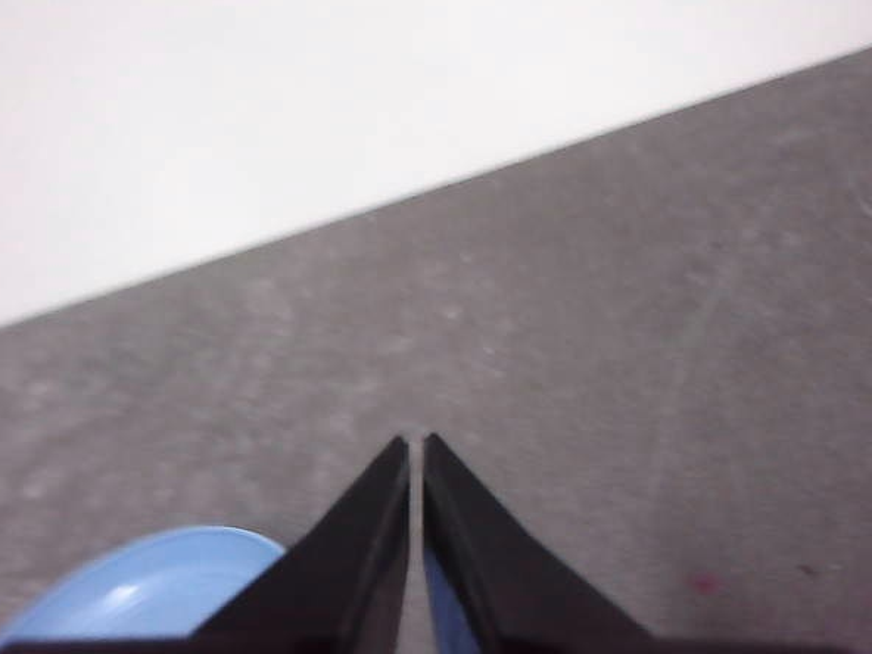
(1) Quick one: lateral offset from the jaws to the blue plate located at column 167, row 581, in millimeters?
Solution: 127 millimeters to the left.
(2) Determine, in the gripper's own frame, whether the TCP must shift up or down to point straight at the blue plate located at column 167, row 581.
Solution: Down.
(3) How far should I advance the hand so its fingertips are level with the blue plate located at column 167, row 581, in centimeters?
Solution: Around 16.4 centimeters.
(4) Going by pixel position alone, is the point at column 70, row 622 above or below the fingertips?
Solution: Below.
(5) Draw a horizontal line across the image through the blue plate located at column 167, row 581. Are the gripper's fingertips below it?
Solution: No.
